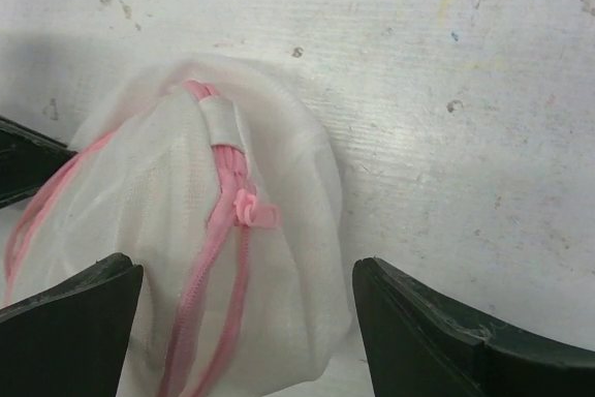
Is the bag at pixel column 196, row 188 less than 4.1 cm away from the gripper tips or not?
yes
